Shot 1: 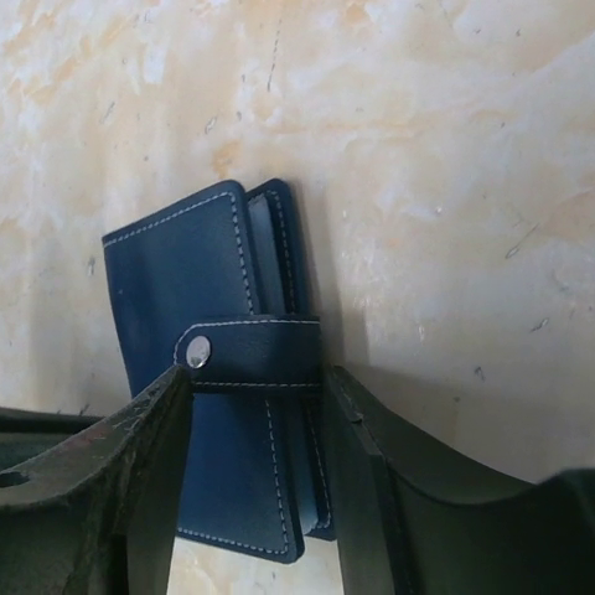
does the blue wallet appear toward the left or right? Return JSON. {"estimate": "left"}
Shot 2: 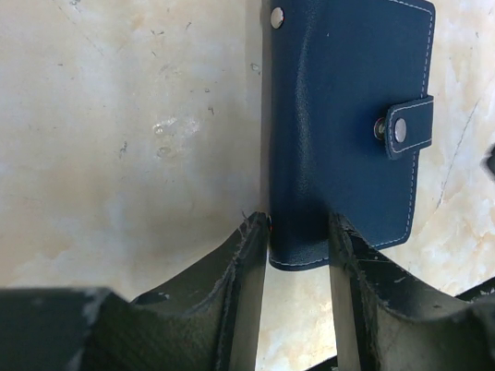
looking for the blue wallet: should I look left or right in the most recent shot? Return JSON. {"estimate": "right"}
